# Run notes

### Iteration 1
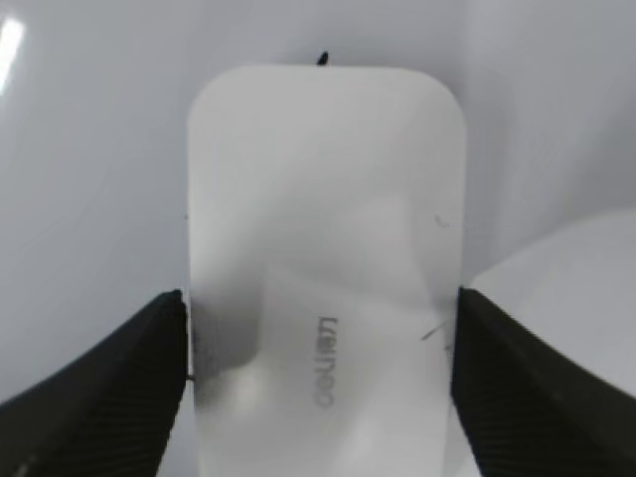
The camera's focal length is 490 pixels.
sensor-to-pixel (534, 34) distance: 12.6cm.
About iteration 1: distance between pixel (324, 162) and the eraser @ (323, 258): 2.1cm.

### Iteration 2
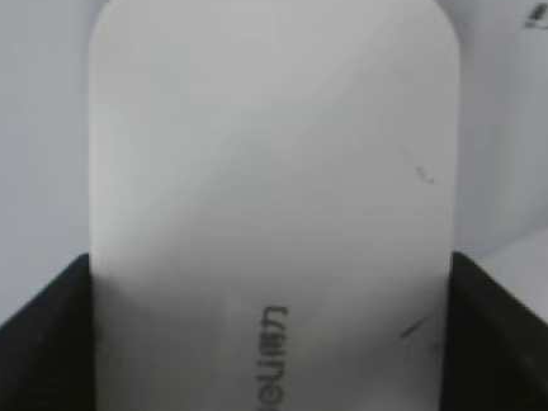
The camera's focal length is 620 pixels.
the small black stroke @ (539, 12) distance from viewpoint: 11.7cm.

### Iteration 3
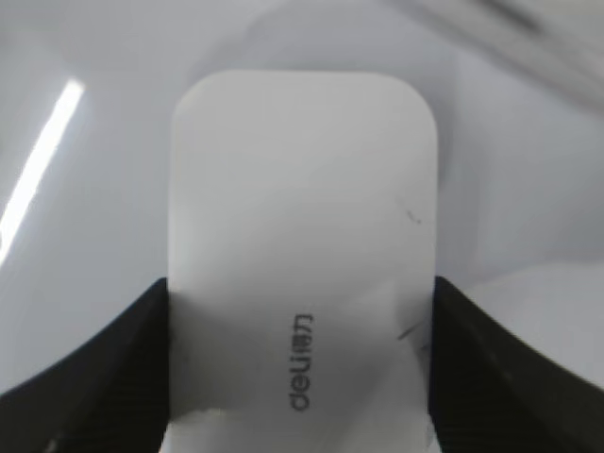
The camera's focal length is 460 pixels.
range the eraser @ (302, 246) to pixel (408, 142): 3.3cm.
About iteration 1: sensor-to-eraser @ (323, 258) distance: 10.8cm.
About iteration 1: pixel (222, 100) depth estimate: 10.3cm.
